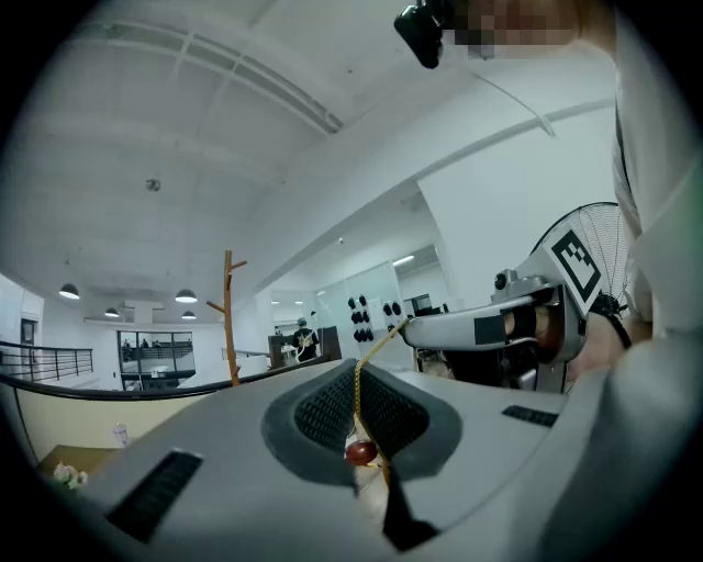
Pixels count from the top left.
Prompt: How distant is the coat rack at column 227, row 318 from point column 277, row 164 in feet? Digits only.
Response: 8.1

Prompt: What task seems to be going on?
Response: A beaded cord is being handled with grippers, perhaps to hang it on the wooden stand.

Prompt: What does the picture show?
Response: A fisheye view from a gripper holding a yellowish cord with a dark red bead, with another gripper device, a wooden stand with pegs and a bright white room behind.

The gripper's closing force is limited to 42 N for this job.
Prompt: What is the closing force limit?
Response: The closing force limit is 42 N.

